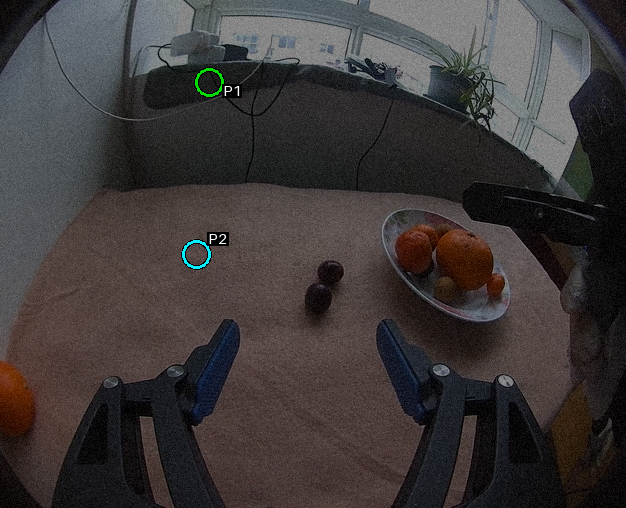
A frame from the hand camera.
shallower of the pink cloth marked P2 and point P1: pink cloth marked P2
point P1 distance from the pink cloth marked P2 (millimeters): 332
